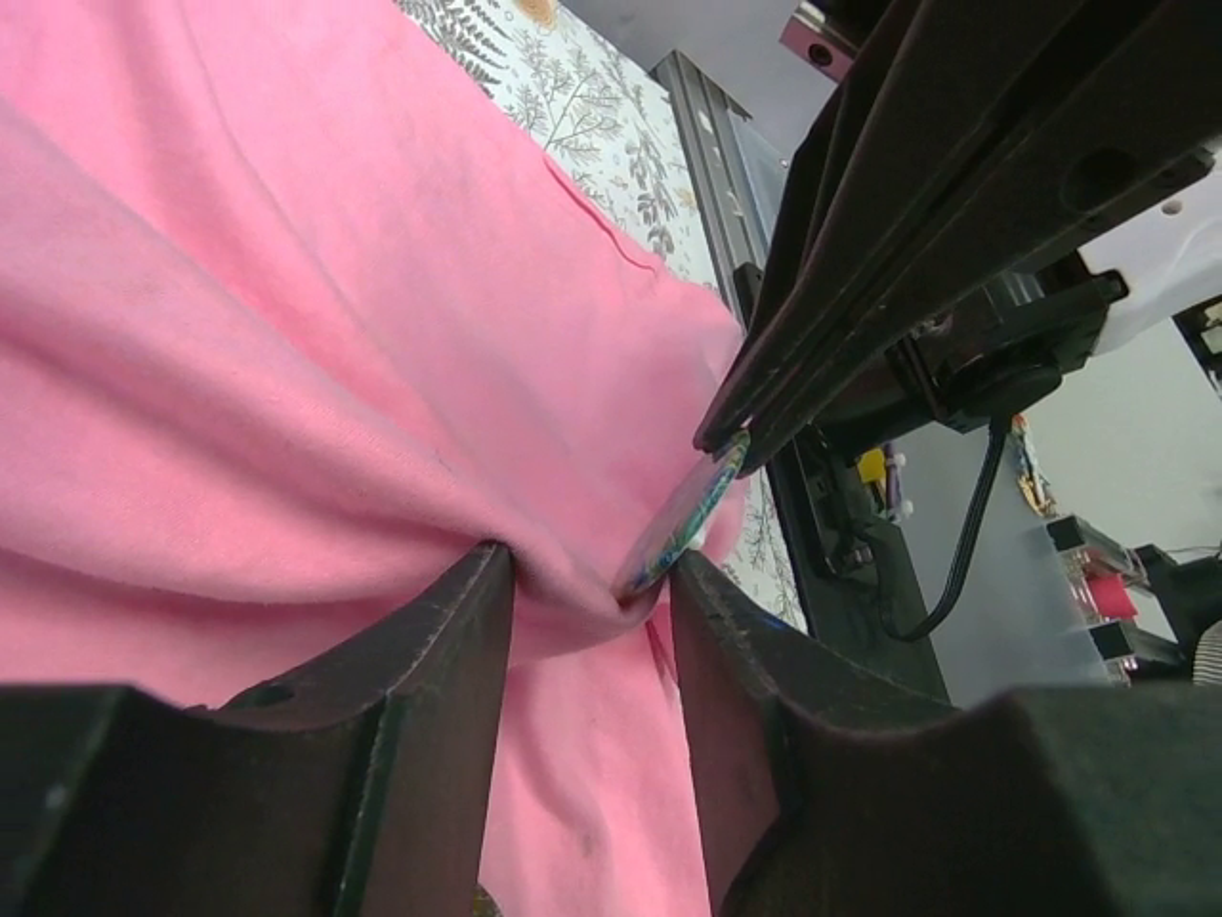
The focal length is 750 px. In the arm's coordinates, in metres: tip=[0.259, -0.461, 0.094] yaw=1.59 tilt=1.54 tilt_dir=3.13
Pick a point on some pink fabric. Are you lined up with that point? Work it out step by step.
Pink fabric: at (329, 342)
Where the gripper would land, going straight down: (587, 556)
Offset right in the image ≈ -0.046 m
Offset up in the image ≈ 0.077 m
Image right, in the arm's axes = (cos(yaw), sin(yaw)) = (cos(1.59), sin(1.59)) = (-0.019, 1.000)
Image up, in the arm's axes = (-sin(yaw), cos(yaw)) = (-1.000, -0.019)
Move = offset right × image right + offset up × image up = -0.046 × (-0.019, 1.000) + 0.077 × (-1.000, -0.019) = (-0.076, -0.047) m
New position = tip + move = (0.259, -0.461) + (-0.076, -0.047) = (0.183, -0.508) m
Length of the move = √((-0.076)² + (-0.047)²) = 0.089 m
Lined up (within 0.02 m)? 0.089 ≥ 0.02, so no
